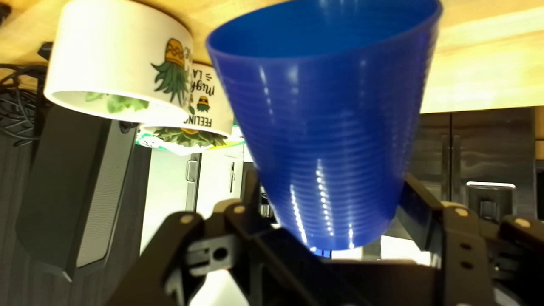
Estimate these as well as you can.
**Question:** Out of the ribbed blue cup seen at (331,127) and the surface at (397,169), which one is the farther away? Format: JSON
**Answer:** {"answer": "surface at (397,169)"}

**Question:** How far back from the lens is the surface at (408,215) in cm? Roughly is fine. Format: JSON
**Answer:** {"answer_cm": 15}

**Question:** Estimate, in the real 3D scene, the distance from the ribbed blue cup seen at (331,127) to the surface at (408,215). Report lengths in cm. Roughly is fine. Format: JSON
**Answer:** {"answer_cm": 9}

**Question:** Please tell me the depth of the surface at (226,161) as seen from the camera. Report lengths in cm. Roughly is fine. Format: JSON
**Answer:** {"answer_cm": 500}

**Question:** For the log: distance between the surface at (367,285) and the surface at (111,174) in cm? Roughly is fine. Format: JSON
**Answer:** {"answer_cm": 24}

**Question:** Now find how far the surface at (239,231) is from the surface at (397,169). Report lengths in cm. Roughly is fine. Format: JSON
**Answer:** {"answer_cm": 6}

